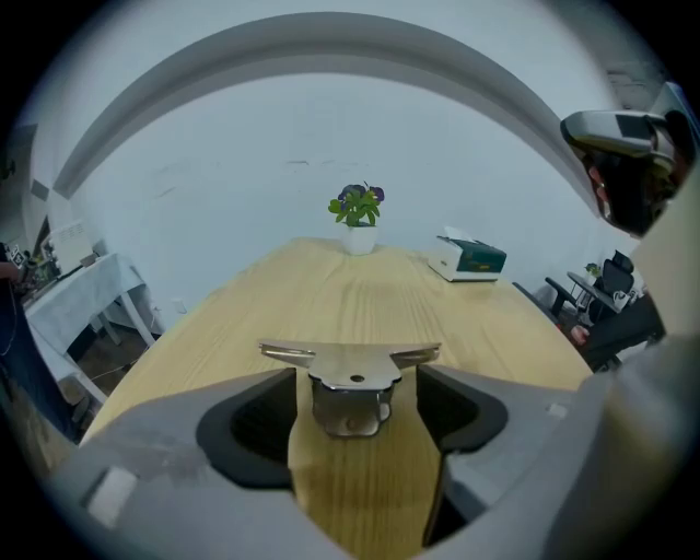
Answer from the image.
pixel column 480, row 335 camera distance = 173 millimeters
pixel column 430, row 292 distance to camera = 258 millimeters
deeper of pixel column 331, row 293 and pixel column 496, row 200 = pixel column 496, row 200
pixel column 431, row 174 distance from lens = 505 millimeters
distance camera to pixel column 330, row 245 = 453 millimeters
